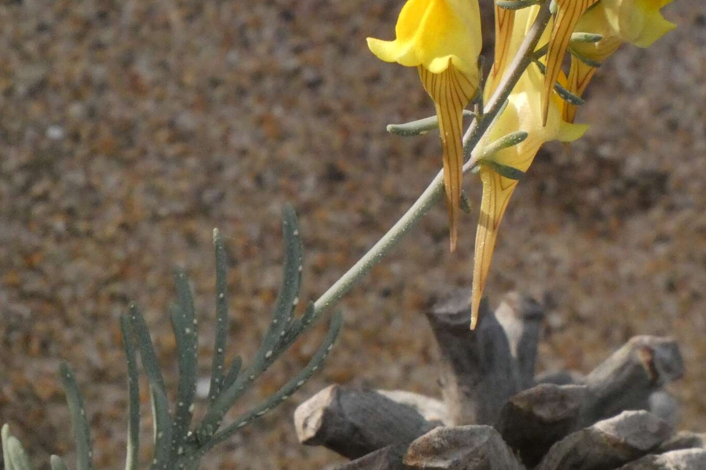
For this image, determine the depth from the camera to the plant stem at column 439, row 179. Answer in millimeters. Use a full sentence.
The plant stem at column 439, row 179 sits 147 mm from the camera.
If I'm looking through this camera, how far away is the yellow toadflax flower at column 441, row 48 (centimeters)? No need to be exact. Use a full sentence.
The yellow toadflax flower at column 441, row 48 lies at roughly 14 cm from the camera.
